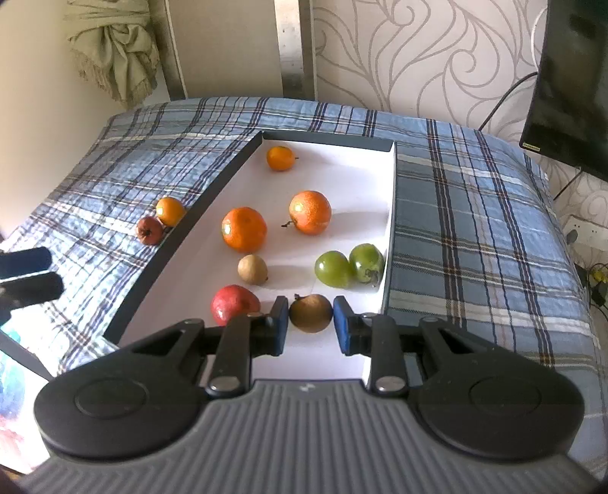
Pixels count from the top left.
Q: how far away is the surface at [129, 217] from the camera in this shot
Answer in centimetres. Number only.
A: 31.3
Q: how far away is the surface at [482, 129] from the camera in this shot
Answer in centimetres. Number only.
A: 47.9
Q: how far away is the surface at [390, 366] from the camera in this shot
Answer in centimetres. Number only.
A: 6.3
Q: how far away is the surface at [447, 40] from the camera in this shot
Answer in centimetres. Number only.
A: 41.1
Q: how far away is the surface at [212, 72] from the camera in this shot
Answer in centimetres. Number only.
A: 57.2
